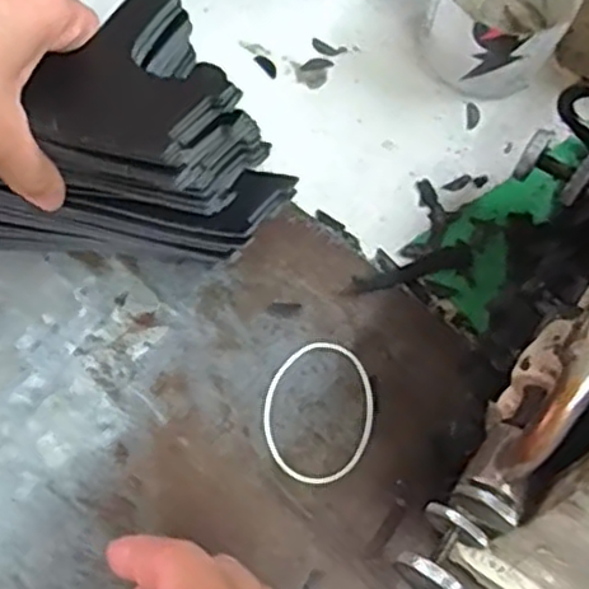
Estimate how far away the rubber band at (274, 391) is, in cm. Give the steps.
Opposite edges: (318, 341), (318, 486)
Actual size: about 6.3 cm
Size in pixels = 486 - 341 = 145 px
Focal length: about 820 px
Depth = focal length * actual size / size in pixels = 820 * 6.3 / 145 = 35.6 cm
